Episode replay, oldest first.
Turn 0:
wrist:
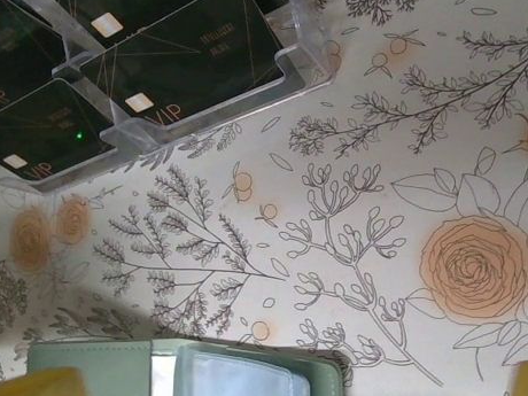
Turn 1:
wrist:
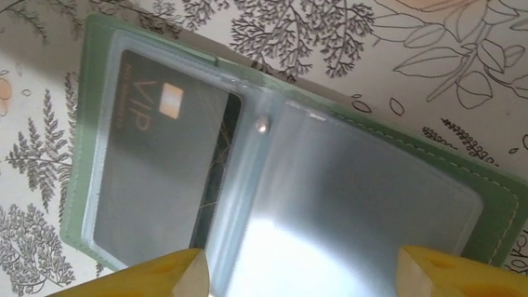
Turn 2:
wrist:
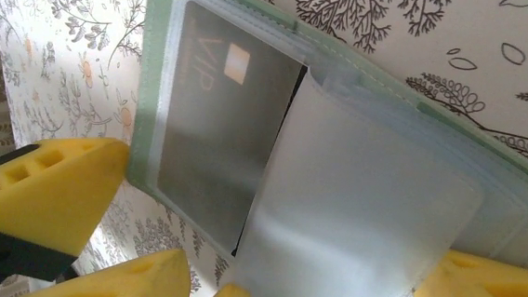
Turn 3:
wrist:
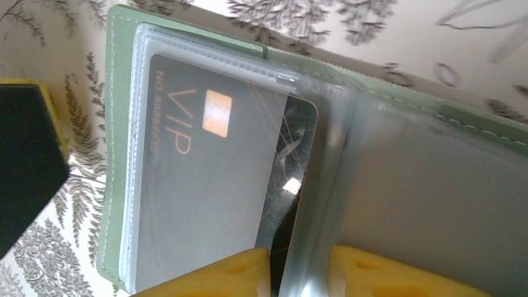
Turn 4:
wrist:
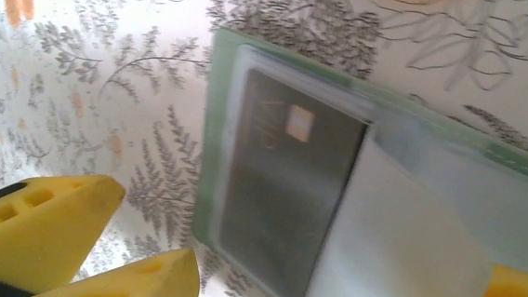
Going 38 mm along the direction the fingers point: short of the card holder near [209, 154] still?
yes
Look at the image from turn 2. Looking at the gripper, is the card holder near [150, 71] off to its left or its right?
left
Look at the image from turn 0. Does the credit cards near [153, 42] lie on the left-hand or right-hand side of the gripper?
left
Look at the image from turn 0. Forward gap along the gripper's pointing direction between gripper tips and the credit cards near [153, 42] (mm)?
121 mm
